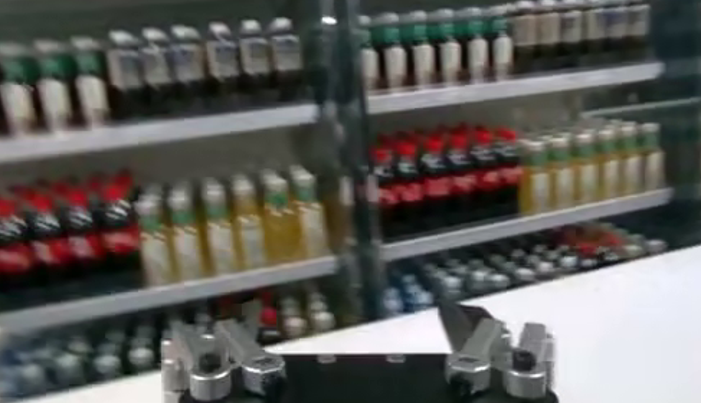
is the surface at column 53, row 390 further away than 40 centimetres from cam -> Yes
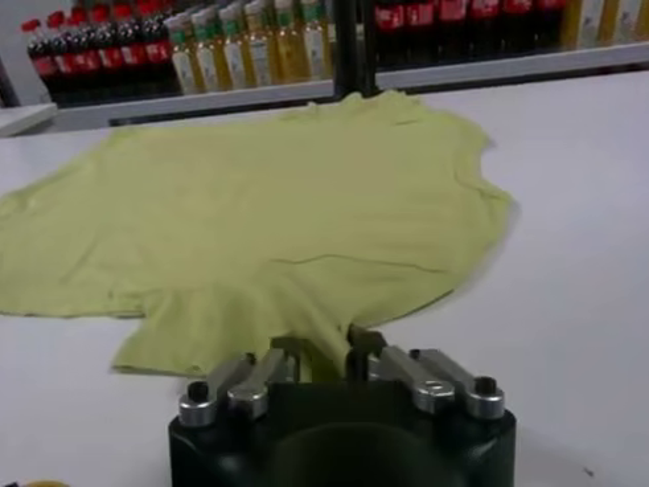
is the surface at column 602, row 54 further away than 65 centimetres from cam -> Yes
